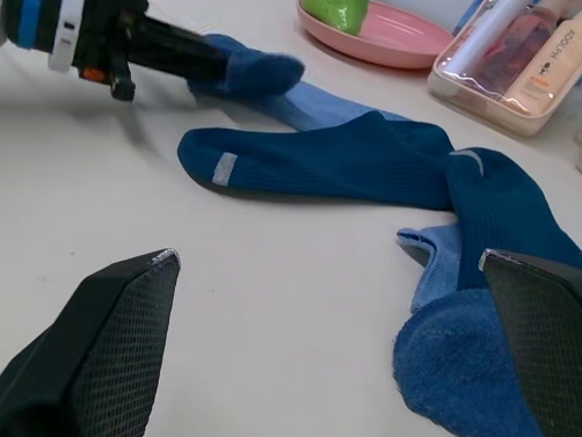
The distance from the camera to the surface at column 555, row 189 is 360 mm.
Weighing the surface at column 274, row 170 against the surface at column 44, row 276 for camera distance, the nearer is the surface at column 44, row 276.
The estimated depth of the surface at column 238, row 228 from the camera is 237 mm.
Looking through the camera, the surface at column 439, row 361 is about 185 mm away.
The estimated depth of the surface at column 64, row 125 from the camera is 273 mm.
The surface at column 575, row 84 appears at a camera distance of 438 mm.
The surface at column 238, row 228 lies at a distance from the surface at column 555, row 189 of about 273 mm.
